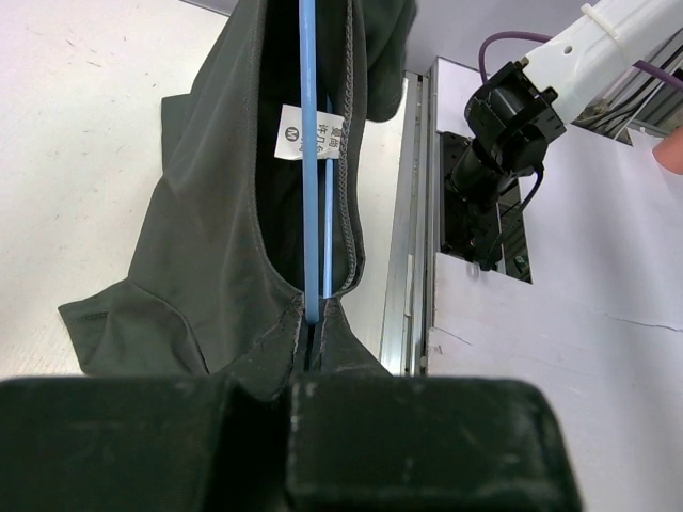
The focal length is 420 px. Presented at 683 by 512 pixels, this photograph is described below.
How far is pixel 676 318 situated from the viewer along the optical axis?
502 millimetres

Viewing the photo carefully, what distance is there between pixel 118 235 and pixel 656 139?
0.868m

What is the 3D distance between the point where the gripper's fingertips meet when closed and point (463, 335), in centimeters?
28.7

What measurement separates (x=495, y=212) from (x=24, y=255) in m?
0.475

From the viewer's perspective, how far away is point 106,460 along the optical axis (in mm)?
31

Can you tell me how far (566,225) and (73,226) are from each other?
55.7 centimetres

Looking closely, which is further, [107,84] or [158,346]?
[107,84]

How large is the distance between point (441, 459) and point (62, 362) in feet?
1.116

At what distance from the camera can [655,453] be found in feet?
1.277

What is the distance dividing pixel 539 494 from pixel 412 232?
440 millimetres

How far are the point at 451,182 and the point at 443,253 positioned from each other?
0.318 ft

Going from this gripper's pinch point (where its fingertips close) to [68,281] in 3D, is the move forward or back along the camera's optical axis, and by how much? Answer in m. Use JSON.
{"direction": "forward", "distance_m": 0.181}

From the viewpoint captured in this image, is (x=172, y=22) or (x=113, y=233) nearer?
(x=113, y=233)

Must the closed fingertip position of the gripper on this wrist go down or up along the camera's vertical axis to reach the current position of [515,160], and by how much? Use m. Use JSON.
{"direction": "up", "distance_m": 0.113}

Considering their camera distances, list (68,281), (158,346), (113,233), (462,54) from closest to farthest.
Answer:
1. (158,346)
2. (68,281)
3. (113,233)
4. (462,54)

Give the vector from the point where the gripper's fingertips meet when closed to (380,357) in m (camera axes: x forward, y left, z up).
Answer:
(0.219, -0.047, -0.069)

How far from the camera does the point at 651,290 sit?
1.697 ft

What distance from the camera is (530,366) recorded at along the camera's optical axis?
40.3 cm

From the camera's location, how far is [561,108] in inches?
14.89

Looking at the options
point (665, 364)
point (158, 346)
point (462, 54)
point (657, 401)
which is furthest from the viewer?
point (462, 54)

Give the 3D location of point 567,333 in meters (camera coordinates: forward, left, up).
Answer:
(0.440, -0.248, -0.078)

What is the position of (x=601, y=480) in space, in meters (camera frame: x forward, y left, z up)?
(0.358, -0.232, -0.191)

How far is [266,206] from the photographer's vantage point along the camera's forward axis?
8.37 inches

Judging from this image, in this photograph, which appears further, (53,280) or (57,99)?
(57,99)

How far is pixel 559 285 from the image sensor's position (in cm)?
47.7

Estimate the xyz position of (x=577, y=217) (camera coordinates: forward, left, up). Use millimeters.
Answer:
(556, -327, 58)

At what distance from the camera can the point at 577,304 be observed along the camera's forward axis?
46.9 centimetres
